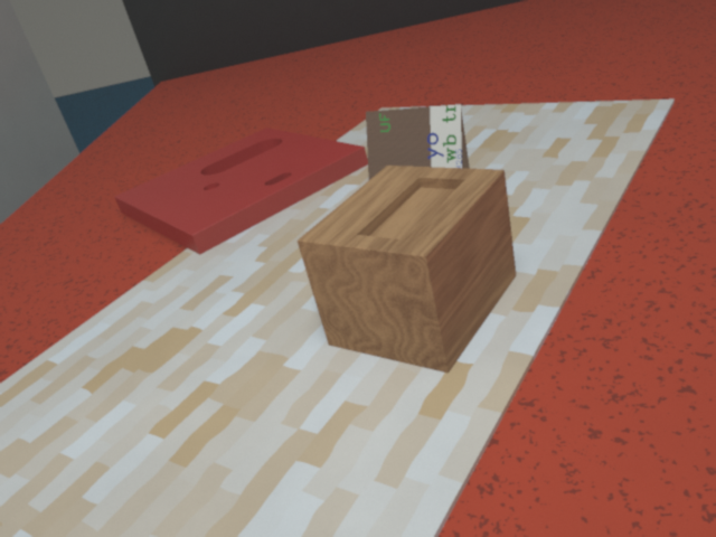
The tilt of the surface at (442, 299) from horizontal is 90°.
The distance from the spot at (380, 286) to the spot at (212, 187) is 245 mm.
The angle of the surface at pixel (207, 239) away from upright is 0°.
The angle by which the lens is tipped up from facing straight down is 61°.
